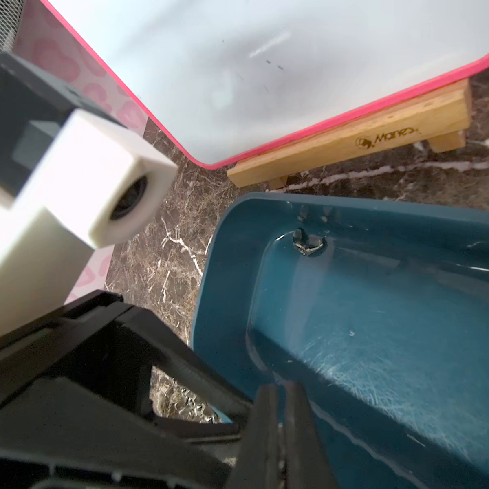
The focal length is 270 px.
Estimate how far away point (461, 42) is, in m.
0.14
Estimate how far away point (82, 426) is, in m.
0.07
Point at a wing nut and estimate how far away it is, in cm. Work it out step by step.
Position in the image: (306, 243)
Opposite edges: (292, 237), (320, 249)
Size in the image = sqrt((320 - 292)^2 + (249 - 237)^2) = 30 px
Physical size: about 2.9 cm
Depth = focal length * physical size / size in the image = 270 * 2.9 / 30 = 26.1 cm
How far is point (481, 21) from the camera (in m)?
0.13
